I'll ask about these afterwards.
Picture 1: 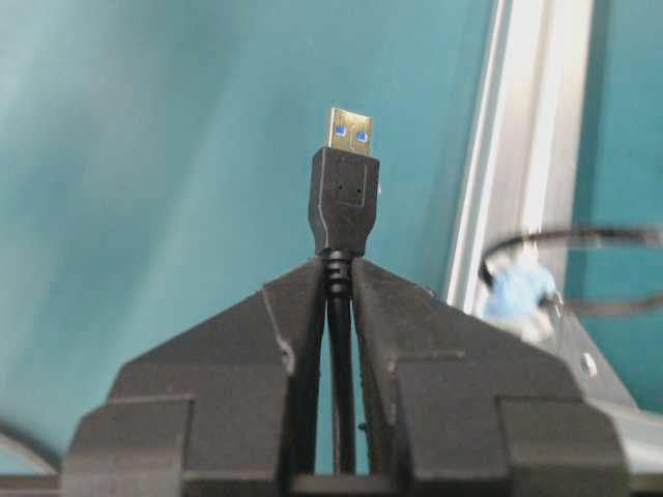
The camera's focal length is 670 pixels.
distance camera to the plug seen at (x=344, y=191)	16.4 cm.
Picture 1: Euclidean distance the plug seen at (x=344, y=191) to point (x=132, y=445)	10.6 cm.
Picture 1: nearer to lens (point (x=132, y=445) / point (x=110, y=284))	Point (x=132, y=445).
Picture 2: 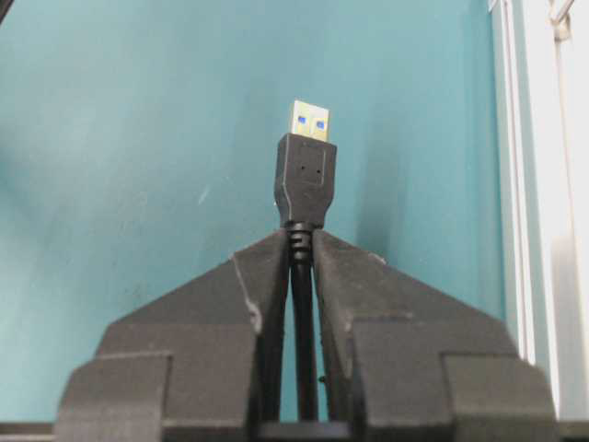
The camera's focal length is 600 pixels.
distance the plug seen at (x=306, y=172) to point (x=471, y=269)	8.1 cm.
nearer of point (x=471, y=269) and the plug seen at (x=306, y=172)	The plug seen at (x=306, y=172).
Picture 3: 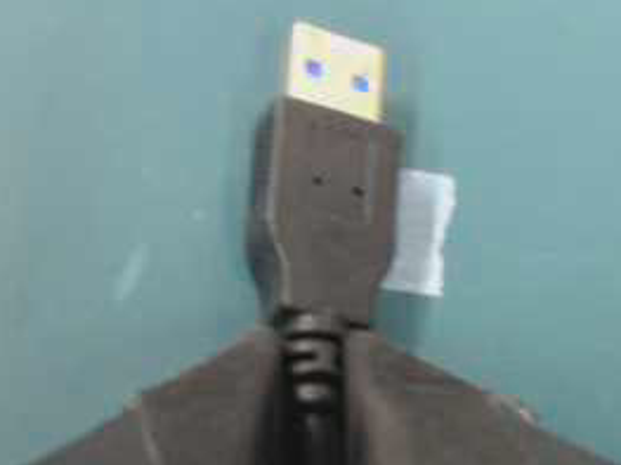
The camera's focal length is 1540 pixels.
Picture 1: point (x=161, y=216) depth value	22.2 cm.
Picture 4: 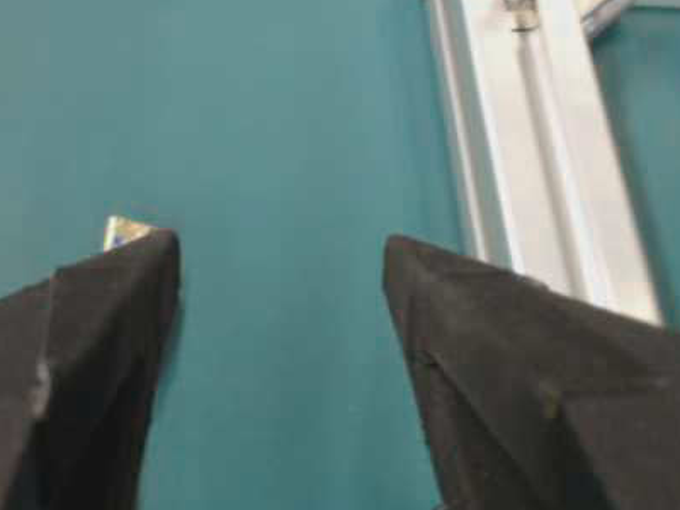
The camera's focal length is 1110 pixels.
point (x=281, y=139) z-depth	26.9 cm.
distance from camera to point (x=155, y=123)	26.6 cm.
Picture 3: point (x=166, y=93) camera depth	15.9 cm.
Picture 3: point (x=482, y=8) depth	16.9 cm.
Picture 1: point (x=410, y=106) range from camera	25.0 cm.
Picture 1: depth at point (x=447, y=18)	26.4 cm.
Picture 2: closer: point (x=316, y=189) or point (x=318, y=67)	Point (x=316, y=189).
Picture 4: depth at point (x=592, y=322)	10.2 cm.
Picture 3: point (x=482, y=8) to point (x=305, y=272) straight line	3.6 cm.
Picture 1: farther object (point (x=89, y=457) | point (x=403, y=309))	Point (x=403, y=309).
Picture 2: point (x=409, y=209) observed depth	21.6 cm.
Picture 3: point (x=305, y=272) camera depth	16.0 cm.
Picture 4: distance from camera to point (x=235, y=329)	23.7 cm.
